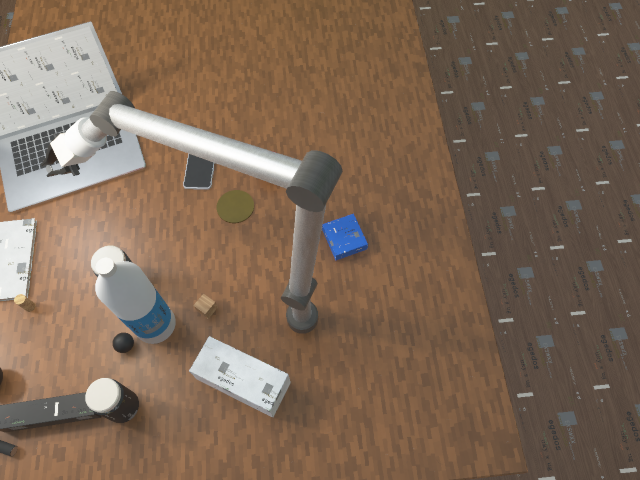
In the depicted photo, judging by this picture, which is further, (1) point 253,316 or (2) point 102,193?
(2) point 102,193

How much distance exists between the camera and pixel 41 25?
64.19 inches

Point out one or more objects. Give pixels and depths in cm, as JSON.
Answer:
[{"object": "laptop", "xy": [51, 104], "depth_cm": 143.1}, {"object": "box", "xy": [344, 237], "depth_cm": 128.2}]

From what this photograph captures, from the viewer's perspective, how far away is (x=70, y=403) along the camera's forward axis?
1113 millimetres

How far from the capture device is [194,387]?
1.162m

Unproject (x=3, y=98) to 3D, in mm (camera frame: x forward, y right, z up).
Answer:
(1387, -778, 348)

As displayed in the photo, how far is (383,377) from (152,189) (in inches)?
27.89

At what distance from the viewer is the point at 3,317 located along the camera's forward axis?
123.4 cm

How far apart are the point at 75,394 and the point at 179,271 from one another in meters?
0.329

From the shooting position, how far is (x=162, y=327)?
115.8 cm

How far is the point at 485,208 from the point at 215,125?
1.321 metres

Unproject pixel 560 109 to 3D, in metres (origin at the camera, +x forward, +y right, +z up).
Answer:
(2.581, 1.099, 0.597)

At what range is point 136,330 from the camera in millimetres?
1121

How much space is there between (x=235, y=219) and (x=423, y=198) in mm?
452

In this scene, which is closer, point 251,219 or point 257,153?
point 257,153

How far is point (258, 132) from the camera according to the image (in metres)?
1.450

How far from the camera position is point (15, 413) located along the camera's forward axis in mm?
1106

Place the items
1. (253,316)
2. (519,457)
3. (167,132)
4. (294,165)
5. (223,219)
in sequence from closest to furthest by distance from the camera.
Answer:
1. (294,165)
2. (167,132)
3. (519,457)
4. (253,316)
5. (223,219)
